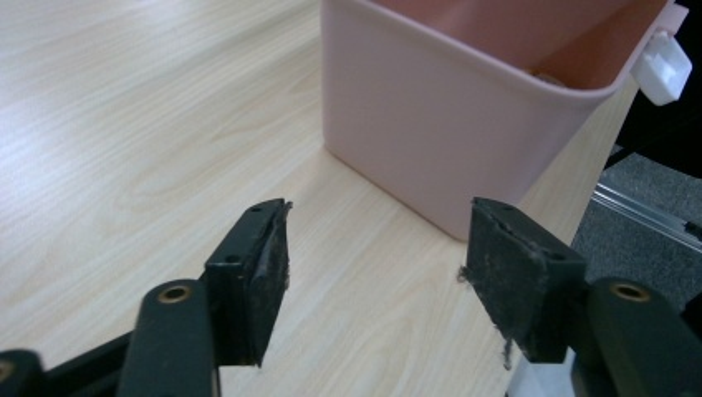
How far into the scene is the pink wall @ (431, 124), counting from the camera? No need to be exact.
20 cm or so.
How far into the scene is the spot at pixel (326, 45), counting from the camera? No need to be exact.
21 cm or so.
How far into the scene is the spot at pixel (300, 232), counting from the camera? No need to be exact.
24 cm or so.
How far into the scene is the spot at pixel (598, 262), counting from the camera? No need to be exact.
102 cm or so.
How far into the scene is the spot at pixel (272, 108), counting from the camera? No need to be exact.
31 cm or so.
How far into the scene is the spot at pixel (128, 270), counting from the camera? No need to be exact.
22 cm or so.
